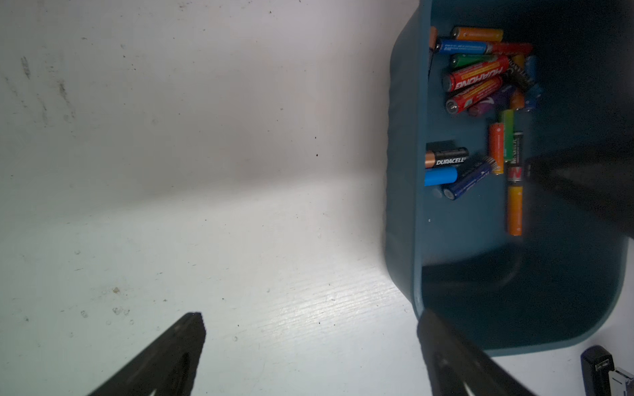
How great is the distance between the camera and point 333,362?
204 millimetres

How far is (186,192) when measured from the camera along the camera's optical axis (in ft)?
0.567

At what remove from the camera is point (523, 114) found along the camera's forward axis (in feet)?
0.673

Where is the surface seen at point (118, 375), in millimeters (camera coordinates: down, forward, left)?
(46, 63, 56)

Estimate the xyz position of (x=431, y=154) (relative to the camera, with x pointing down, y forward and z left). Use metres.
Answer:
(-0.034, 0.192, -0.097)

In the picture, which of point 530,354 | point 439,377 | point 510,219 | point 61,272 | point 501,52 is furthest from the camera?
point 530,354

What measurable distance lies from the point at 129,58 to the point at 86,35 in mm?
30

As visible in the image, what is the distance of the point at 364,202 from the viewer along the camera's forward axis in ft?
0.646

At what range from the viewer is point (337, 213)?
19.4cm

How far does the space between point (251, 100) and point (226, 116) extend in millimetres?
22

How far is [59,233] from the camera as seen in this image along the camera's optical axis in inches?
6.32

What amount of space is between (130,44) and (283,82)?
4.38 inches

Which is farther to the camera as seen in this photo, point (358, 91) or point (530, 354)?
point (530, 354)

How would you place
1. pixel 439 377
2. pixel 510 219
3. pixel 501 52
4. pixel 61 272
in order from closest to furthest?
pixel 439 377 → pixel 61 272 → pixel 501 52 → pixel 510 219

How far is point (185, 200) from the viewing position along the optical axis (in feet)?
0.568

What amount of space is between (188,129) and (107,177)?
6.6 centimetres

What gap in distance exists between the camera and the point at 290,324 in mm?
194

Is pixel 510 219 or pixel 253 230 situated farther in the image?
pixel 510 219

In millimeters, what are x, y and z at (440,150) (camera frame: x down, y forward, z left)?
(-38, 198, -107)

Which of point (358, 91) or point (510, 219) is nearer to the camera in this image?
point (358, 91)

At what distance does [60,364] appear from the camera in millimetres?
167

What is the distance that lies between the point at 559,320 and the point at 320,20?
28.7cm

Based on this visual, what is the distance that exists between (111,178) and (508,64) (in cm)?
32.9
